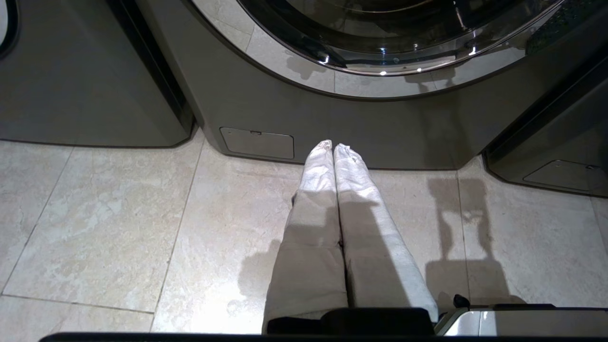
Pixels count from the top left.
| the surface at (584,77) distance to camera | 50.5 cm |
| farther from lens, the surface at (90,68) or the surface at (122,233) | the surface at (122,233) |
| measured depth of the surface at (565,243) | 71.9 cm |
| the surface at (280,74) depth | 48.4 cm |
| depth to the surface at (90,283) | 67.4 cm |
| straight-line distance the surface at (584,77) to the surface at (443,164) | 30.4 cm |
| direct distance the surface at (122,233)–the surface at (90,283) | 11.7 cm |
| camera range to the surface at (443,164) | 74.9 cm |
